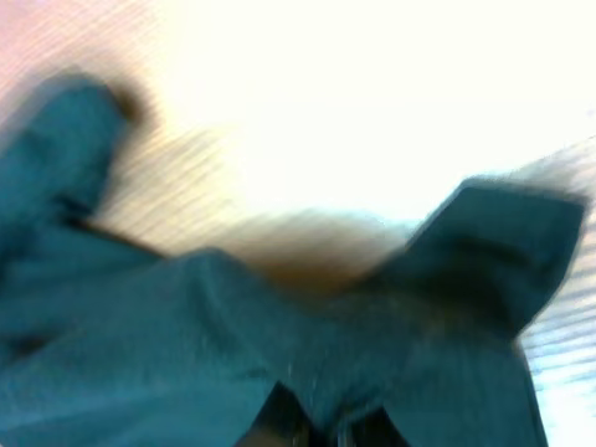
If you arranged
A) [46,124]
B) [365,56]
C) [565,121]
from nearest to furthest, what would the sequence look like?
1. [565,121]
2. [365,56]
3. [46,124]

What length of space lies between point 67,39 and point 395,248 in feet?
0.838

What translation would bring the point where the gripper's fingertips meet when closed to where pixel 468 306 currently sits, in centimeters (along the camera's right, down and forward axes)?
(7.5, 0.4, 9.0)

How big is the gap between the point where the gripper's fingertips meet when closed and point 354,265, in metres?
0.126

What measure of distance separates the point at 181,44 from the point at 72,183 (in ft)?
0.361

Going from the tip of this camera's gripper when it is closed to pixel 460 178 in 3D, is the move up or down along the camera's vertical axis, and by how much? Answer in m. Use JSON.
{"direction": "up", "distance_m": 0.057}

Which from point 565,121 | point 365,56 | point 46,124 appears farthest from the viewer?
point 46,124

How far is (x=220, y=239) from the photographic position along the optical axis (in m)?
0.248

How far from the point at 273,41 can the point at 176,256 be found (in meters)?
0.135

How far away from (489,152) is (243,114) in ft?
0.440

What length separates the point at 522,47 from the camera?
0.582 ft

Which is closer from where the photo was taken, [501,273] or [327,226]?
[501,273]

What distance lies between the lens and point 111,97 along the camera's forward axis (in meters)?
0.234

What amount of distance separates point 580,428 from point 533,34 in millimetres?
187

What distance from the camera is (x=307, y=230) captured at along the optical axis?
0.741 ft

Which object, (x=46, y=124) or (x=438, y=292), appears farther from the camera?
(x=46, y=124)

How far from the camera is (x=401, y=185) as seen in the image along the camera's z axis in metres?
0.204

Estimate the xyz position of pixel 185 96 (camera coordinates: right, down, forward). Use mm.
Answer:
(-67, -77, 247)

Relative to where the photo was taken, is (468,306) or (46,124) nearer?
(468,306)

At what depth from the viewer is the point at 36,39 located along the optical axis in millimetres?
286

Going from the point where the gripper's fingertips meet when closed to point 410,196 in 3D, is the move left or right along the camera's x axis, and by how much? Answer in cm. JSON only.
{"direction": "right", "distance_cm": 5.2}

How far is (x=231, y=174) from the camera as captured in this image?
9.46 inches

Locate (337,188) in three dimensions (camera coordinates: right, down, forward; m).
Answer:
(0.021, -0.019, 0.217)

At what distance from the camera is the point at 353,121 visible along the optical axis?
210mm

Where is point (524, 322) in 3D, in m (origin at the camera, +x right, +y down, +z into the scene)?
(0.106, 0.046, 0.182)

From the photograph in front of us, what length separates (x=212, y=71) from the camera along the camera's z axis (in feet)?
0.781

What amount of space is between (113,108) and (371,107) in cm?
14.7
